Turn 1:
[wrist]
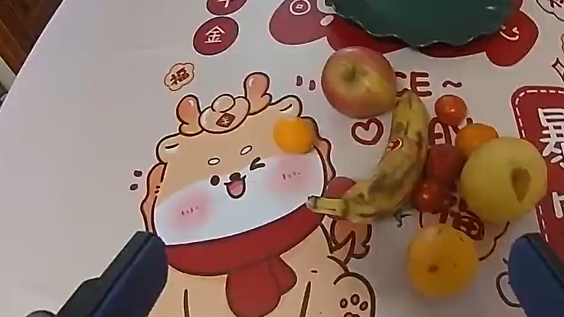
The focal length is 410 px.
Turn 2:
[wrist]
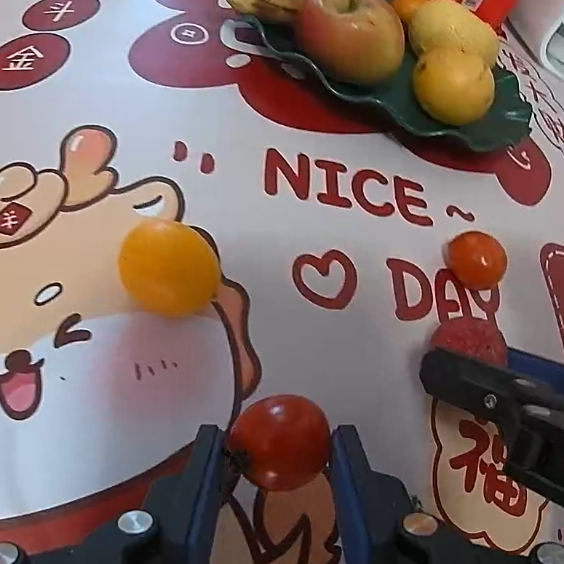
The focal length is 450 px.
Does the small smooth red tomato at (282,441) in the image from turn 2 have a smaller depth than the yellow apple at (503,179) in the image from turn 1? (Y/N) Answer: Y
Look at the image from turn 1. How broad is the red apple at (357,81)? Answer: 6.5 cm
